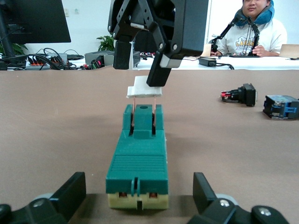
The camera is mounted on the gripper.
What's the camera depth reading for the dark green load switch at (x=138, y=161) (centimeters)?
The dark green load switch at (x=138, y=161) sits about 13.8 cm away.
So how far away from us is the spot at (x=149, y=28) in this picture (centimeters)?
18.1 cm or so.
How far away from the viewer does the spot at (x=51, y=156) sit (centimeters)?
About 19.3 cm from the camera.
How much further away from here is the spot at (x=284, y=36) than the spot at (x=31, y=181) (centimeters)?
My estimate is 129.3 cm.
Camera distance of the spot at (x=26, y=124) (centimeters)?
About 26.4 cm from the camera.
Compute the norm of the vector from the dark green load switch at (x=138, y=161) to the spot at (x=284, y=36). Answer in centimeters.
Looks like 182.9 cm.
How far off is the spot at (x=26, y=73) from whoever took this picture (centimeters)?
It's 65.1 cm away.
